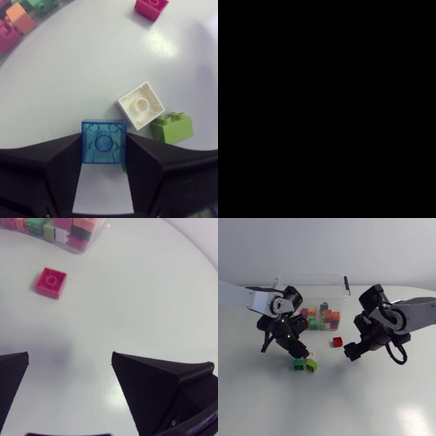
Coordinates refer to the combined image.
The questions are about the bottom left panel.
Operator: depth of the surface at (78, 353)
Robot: ~16.5 cm
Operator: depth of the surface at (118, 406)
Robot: ~16.7 cm
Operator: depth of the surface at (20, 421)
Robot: ~11.8 cm
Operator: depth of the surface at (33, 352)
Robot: ~14.6 cm
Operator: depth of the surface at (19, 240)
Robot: ~17.1 cm
